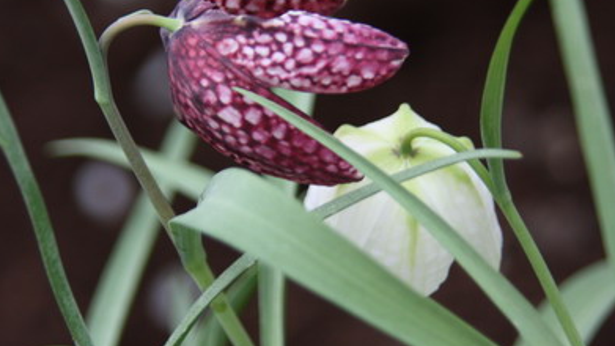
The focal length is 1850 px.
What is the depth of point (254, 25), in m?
0.315
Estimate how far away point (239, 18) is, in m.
0.315
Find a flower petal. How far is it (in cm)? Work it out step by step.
Position in the image: (305, 51)
Endpoints: (175, 35), (403, 62)
Span in the image = √((403 − 175)² + (62 − 35)²) = 230 px
Actual span ≈ 3.9 cm
Depth = focal length × actual span / span in the image = 1850 × 3.9 / 230 = 31.4 cm
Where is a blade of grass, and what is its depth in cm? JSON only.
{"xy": [469, 261], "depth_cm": 28.9}
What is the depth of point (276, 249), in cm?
27.6
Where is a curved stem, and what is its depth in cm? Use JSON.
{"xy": [533, 263], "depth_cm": 32.1}
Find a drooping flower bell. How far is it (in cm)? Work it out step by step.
Position in the image: (263, 62)
Endpoints: (165, 46), (389, 77)
Span in the image = √((389 − 165)² + (77 − 46)²) = 226 px
Actual span ≈ 3.8 cm
Depth = focal length × actual span / span in the image = 1850 × 3.8 / 226 = 31.1 cm
